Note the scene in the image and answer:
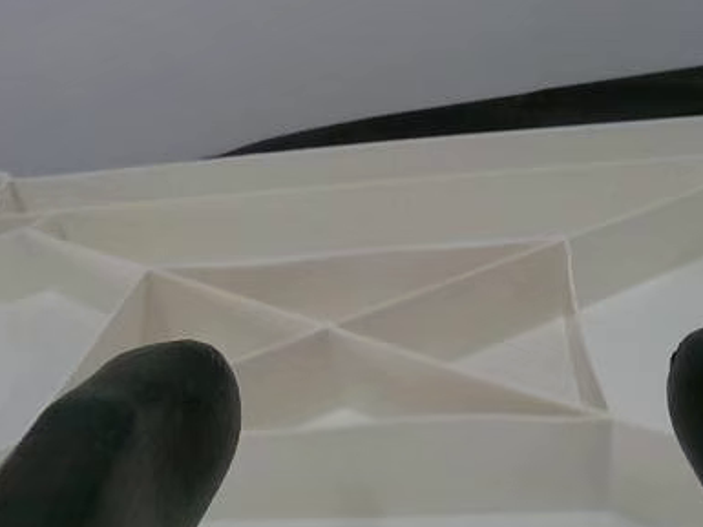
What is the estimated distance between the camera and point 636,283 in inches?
9.94

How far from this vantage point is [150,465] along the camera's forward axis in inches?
2.93

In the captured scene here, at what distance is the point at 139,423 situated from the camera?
0.242 ft

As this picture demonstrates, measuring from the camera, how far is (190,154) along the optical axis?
0.498m

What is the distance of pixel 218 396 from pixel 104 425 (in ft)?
0.088

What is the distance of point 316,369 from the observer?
0.711 feet

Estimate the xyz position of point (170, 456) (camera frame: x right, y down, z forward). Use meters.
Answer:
(-0.020, 0.021, 0.081)

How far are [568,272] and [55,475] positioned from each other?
0.650ft

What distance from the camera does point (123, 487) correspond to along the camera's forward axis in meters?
0.067

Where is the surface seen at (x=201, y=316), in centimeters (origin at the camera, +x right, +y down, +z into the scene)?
(-5.2, 1.9, 26.0)

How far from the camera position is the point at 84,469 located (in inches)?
2.55

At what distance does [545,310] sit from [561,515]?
8.3 cm

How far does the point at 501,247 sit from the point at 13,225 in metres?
0.231

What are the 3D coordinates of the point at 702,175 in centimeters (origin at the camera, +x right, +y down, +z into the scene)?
(13.1, -3.3, 26.8)

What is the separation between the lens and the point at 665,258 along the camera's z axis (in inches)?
10.05

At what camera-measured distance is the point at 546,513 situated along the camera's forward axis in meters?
0.172
